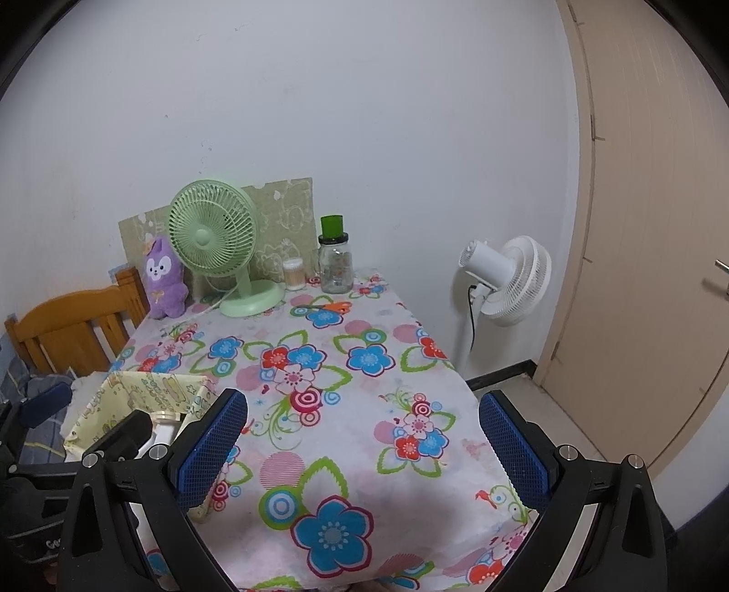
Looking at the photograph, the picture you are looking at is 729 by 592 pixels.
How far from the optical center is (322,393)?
40.3 centimetres

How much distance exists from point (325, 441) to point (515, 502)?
0.247 meters

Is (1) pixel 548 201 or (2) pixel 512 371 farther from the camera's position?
(2) pixel 512 371

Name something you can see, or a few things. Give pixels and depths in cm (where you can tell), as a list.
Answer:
- white floor fan (506, 278): 72.6 cm
- flowered tablecloth (319, 378): 43.2 cm
- door (656, 228)
- yellow cartoon-print fabric box (137, 396): 30.8 cm

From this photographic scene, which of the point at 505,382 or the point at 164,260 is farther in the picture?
the point at 505,382

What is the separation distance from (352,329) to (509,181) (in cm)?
75.1

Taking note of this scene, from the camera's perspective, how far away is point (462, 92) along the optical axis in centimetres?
61.1

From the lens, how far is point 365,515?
0.784 ft

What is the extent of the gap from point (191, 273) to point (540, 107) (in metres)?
1.315

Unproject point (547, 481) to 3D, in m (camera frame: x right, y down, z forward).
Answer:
(0.053, 0.048, 0.055)

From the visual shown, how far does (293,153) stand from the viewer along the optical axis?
627mm

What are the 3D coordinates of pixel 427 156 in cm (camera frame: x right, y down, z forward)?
(18.8, -44.8, 70.5)

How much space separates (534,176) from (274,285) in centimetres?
96.4

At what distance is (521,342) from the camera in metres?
1.195

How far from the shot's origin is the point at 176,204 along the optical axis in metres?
0.450

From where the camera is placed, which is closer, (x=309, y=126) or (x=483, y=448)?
(x=483, y=448)

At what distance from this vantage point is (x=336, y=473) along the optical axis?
0.944 ft

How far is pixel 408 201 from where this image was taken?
2.504ft
